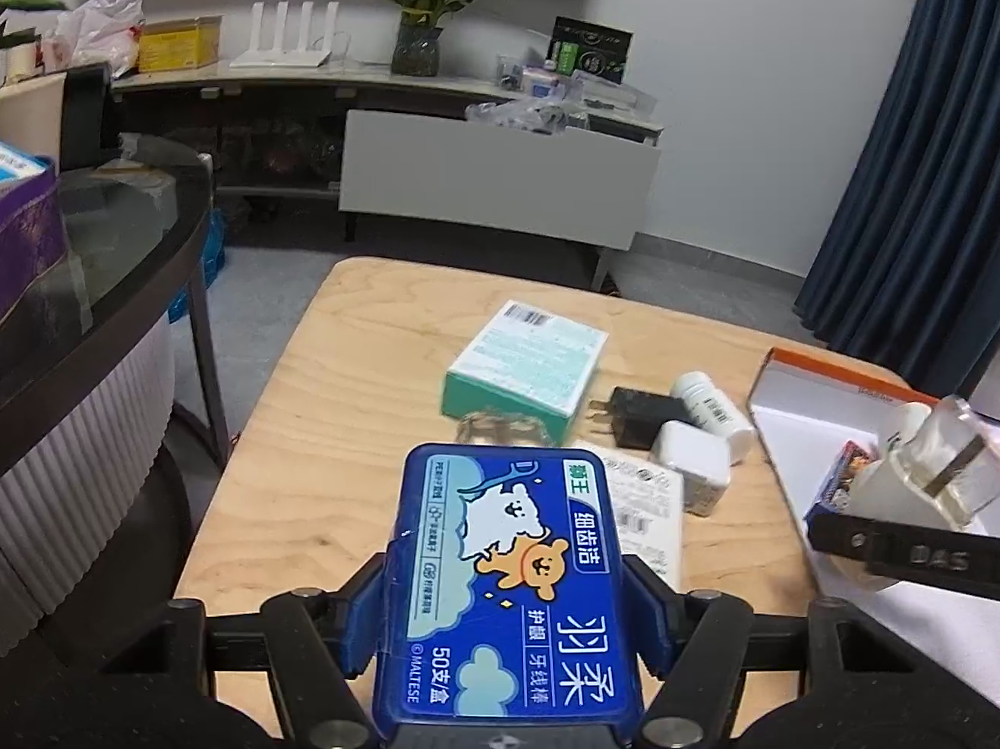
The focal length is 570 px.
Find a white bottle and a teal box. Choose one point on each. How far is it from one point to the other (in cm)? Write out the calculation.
White bottle: pixel (711, 404), depth ≈ 32.7 cm
Teal box: pixel (526, 369), depth ≈ 31.2 cm
Difference in the image plane ≈ 11.4 cm
Depth difference = 32.7 − 31.2 = 1.5 cm
Distance = √(difference in the image plane² + depth difference²) = √(11.4² + 1.5²) = 11.5 cm
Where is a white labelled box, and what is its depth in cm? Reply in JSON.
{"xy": [643, 511], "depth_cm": 25.5}
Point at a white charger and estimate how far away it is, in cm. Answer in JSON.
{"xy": [692, 462], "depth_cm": 28.6}
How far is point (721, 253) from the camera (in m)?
1.612
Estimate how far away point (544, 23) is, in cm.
114.5
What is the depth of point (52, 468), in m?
0.274
